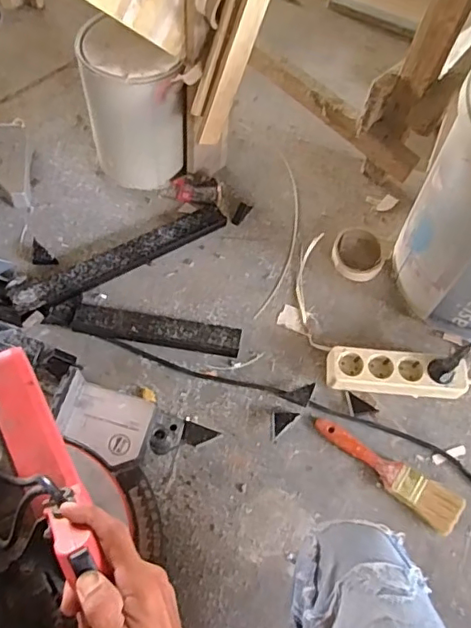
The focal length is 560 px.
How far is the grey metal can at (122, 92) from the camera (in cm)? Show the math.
Edge pixels: (111, 18), (149, 191)
Actual size across the line of sight: about 29.8 cm
Size in the image = sqrt((149 - 111)^2 + (191 - 18)^2) = 177 px
Distance = focal length * actual size / size in the image = 560 * 29.8 / 177 = 94.3 cm
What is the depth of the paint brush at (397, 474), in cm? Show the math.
Edge pixels: (312, 422), (458, 520)
Actual size across the line of sight: about 25.0 cm
Size in the image = sqrt((458 - 312)^2 + (520 - 422)^2) = 176 px
Distance = focal length * actual size / size in the image = 560 * 25.0 / 176 = 79.5 cm
